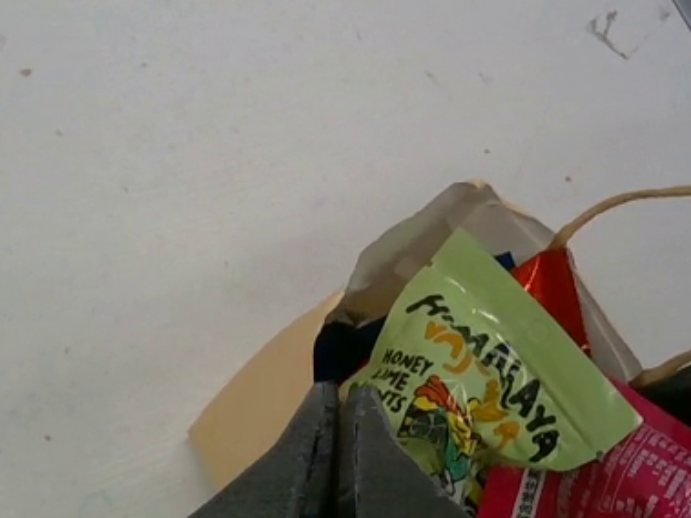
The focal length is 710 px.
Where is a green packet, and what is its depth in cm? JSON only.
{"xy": [478, 378], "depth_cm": 22.9}
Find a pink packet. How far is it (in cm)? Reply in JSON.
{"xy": [670, 487], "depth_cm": 21.7}
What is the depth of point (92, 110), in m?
0.442
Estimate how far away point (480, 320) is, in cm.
23.6
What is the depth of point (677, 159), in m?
0.567
